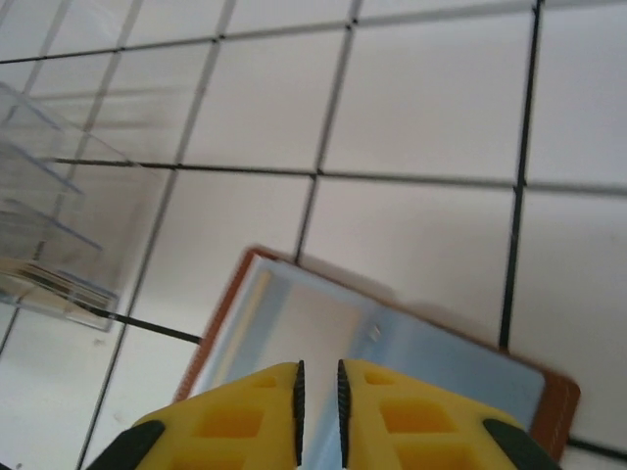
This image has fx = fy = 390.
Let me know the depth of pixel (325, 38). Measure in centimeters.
23.7 cm.

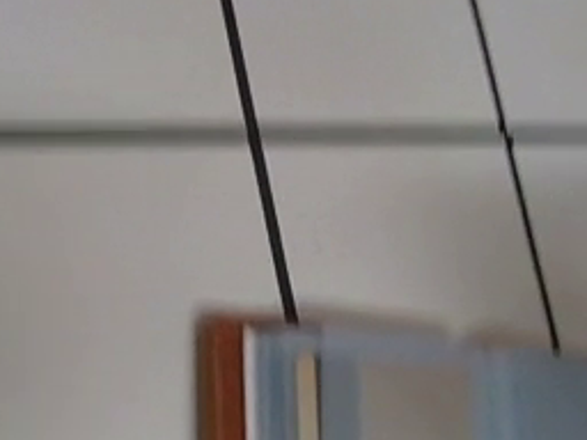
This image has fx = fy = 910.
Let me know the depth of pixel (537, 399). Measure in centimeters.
26.0 cm.

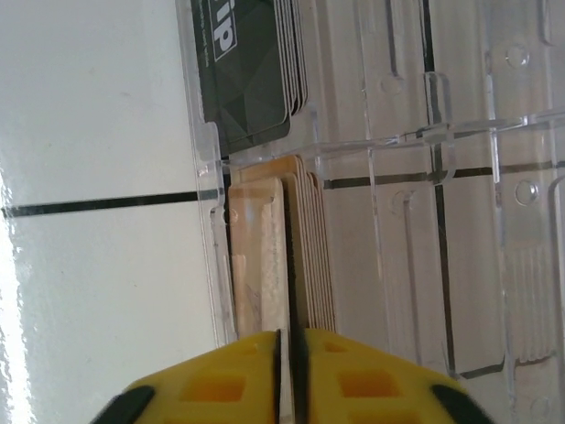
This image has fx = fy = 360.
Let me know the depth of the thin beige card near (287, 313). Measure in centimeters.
9.5 cm.

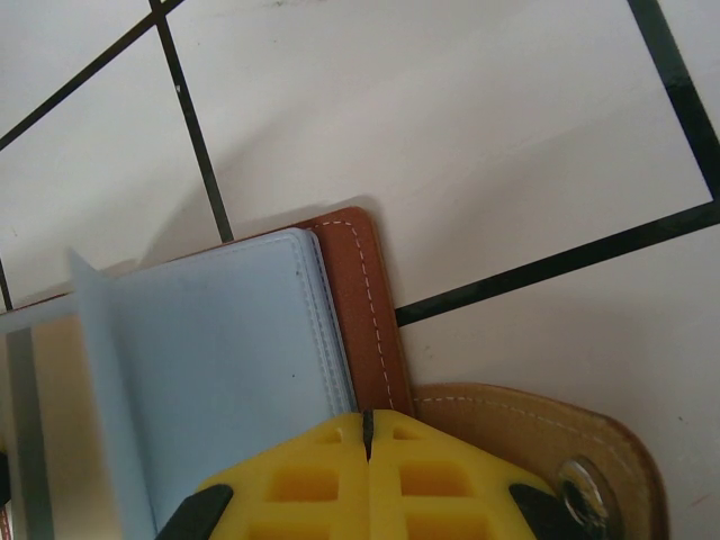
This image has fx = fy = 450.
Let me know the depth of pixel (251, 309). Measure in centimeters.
10.3 cm.

